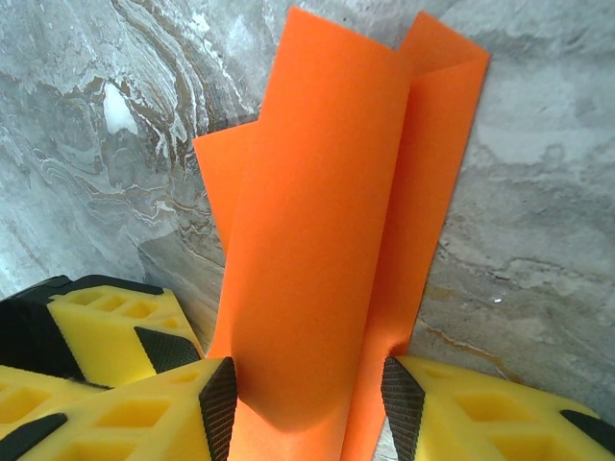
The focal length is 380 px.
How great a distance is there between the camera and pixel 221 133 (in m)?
0.101

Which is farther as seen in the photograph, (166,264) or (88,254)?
(88,254)

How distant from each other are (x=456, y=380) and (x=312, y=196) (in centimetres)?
4.7

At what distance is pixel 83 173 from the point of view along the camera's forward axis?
169mm

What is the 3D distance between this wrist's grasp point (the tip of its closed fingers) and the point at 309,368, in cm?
1.4

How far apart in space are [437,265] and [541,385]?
29 millimetres

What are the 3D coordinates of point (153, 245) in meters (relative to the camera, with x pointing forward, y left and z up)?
(0.150, 0.062, -0.006)

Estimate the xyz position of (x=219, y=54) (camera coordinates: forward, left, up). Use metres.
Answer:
(0.094, 0.022, 0.044)

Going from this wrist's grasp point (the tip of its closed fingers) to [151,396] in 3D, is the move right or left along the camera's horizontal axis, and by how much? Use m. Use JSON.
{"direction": "left", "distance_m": 0.031}

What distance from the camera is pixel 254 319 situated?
0.080 meters

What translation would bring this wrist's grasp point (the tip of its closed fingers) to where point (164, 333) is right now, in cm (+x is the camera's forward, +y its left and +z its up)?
(2.5, 4.7, 0.3)

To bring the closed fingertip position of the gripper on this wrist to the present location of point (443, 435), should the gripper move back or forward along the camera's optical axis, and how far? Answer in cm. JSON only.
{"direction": "back", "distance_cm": 3.3}

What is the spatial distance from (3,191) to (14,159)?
2.36 inches

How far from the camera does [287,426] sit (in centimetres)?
8.7

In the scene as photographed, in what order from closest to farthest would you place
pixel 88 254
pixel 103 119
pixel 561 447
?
pixel 561 447
pixel 103 119
pixel 88 254

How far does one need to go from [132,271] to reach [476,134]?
0.158 meters

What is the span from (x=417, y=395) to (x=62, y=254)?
0.759ft

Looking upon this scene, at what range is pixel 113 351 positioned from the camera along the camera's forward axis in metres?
0.128

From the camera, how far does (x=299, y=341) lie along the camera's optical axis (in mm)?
78

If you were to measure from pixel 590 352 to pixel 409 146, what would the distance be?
0.156 feet

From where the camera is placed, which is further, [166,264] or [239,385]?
[166,264]

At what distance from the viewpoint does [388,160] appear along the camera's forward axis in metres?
0.066

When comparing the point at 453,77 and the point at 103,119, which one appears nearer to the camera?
the point at 453,77

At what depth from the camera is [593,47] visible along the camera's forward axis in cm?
5.1

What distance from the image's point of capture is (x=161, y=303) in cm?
13.7

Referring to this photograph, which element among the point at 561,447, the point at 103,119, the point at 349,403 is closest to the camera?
the point at 561,447

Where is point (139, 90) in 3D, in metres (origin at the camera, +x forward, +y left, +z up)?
(0.120, 0.054, 0.045)
